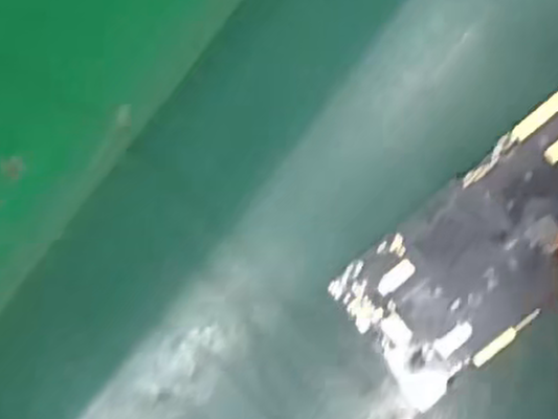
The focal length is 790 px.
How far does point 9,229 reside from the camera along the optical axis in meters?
0.283

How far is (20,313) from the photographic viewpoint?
0.281 meters

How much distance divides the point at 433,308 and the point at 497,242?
0.026m

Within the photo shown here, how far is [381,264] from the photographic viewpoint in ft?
0.754

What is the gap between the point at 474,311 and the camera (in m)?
0.221

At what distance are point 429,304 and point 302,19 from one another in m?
0.089

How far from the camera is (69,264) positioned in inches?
10.80

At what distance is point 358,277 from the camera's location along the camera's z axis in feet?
0.767

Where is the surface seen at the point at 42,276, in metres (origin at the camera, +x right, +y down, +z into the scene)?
(-0.067, 0.019, 0.277)

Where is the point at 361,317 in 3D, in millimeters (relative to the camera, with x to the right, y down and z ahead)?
(25, 31, 234)

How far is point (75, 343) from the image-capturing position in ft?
0.928

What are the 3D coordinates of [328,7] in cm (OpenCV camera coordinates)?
(1.5, -5.8, 23.0)

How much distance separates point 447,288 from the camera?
0.223 metres

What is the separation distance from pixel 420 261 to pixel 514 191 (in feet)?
0.110

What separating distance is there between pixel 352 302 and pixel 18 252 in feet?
0.357

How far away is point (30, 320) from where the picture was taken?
11.09 inches
